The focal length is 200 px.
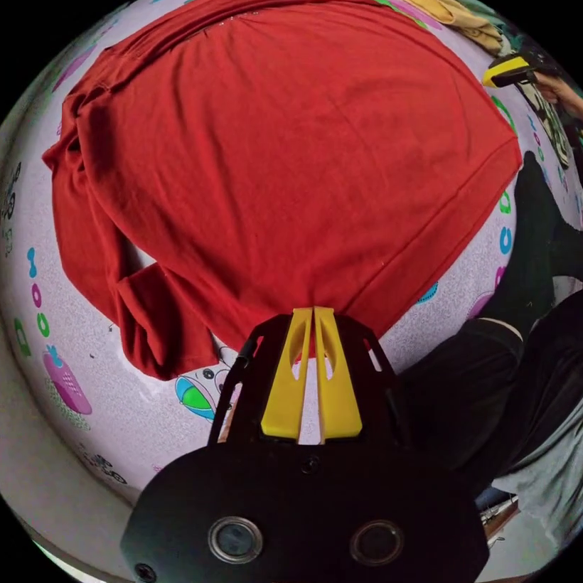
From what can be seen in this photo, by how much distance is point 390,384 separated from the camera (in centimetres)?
7.1

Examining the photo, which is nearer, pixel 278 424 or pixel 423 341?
pixel 278 424

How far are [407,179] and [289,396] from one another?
19.4cm

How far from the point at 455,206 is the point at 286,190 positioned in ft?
0.556

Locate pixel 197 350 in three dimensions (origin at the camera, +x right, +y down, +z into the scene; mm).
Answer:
(-88, 52, 168)

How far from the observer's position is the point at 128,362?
0.173m

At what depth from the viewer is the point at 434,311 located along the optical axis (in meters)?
0.180

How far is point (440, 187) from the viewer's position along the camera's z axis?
0.150 metres

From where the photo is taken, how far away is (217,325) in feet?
0.540

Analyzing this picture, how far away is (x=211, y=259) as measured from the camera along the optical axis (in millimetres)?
154

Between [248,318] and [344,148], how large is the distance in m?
0.165

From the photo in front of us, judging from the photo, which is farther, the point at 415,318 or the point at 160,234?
the point at 415,318

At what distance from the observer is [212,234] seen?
0.151 meters

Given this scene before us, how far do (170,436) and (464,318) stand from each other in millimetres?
420

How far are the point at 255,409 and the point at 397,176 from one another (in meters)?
0.199

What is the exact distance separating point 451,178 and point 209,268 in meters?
0.248

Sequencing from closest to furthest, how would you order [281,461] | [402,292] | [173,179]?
[281,461], [173,179], [402,292]

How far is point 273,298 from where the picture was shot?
165mm

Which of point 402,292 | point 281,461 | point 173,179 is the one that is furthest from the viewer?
point 402,292

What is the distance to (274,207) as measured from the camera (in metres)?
0.150

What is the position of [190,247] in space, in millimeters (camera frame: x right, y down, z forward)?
(-81, -37, 150)

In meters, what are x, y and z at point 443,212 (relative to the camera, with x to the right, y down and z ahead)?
(0.146, -0.081, 0.154)
